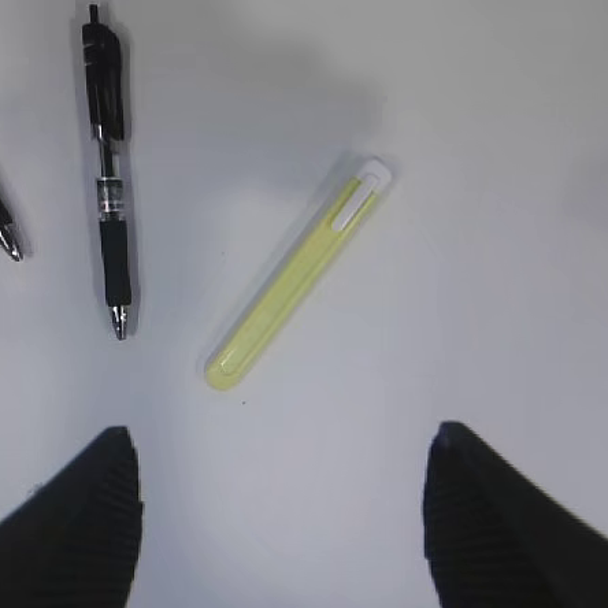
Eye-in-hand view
To grasp the yellow-green knife, the gripper must open about 0.016 m.
Taking its longest dimension, the yellow-green knife measures about 0.128 m.
The estimated depth of the yellow-green knife from the camera is 0.308 m.
